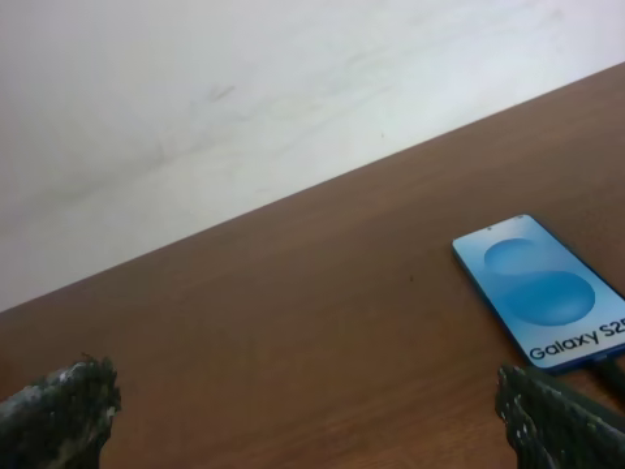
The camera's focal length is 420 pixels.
1. how much further does the gripper need to advance to be level with the phone at (573, 323)
Report lengths in centimetres. Digits only.
15.0
2. how far sideways is the phone at (573, 323) from the tool tip
Report lengths in centimetres. Digits only. Use signs: + is right.
16.8
